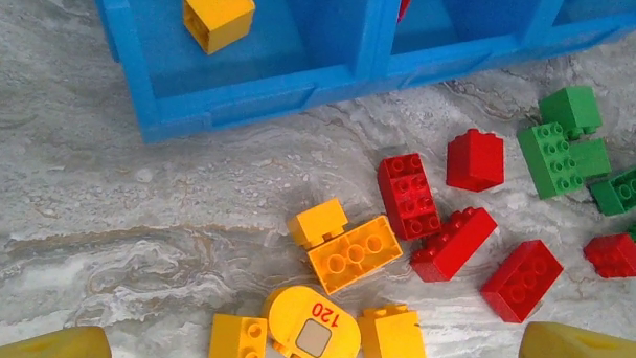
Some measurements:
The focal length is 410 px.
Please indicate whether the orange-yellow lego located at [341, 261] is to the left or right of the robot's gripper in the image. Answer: right
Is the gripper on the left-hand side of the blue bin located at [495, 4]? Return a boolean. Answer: True
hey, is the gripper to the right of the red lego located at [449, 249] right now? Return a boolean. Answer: False
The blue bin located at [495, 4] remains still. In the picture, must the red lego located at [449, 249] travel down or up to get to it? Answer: up
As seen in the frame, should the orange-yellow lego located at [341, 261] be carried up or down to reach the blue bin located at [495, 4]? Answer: up
